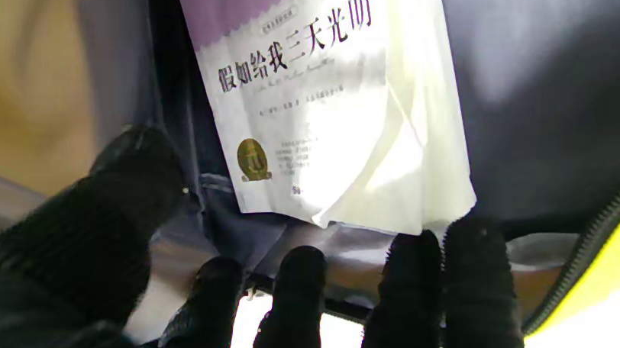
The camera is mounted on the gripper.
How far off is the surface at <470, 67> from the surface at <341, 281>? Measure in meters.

0.122 meters

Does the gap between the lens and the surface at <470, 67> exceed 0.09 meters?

Yes

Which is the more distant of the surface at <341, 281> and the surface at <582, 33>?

The surface at <341, 281>

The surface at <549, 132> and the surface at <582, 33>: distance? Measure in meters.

0.036 meters

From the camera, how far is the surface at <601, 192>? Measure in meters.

0.161 meters

